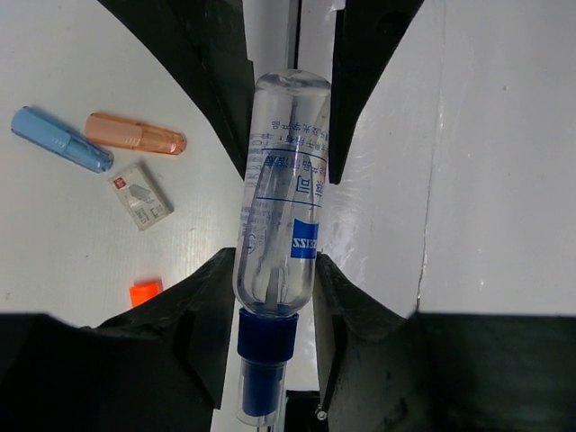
### Is the bottle at (277, 207) nearer to the point the photo was taken from than the blue eraser at (62, 139)? Return a boolean.
True

### Range to the white eraser at (139, 197)?
31.5 cm.

### How far from the camera would you say the salmon eraser at (136, 135) is?
31.5 cm.

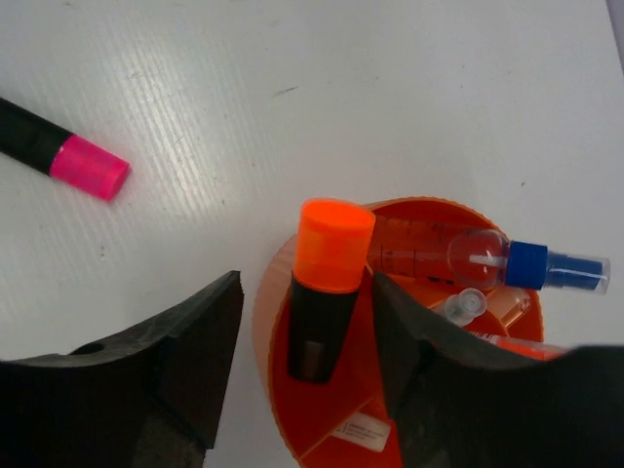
### Is point (434, 76) nearer to the point the photo was taken from than the orange-capped highlighter at (330, 282)? Return a boolean.
False

### Range to point (251, 427)?
25.2 cm.

### How far from the camera would you say point (481, 123) is?
30.4 cm.

